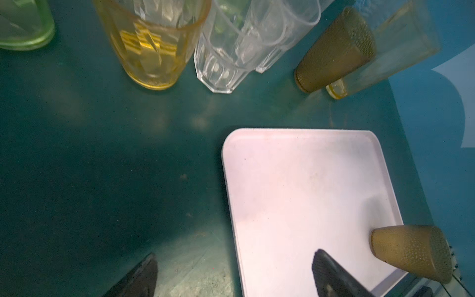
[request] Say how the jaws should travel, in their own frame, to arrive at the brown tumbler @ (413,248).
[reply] right 265 millimetres; down 133 millimetres; forward 100 millimetres
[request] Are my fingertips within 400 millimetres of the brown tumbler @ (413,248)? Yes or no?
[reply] yes
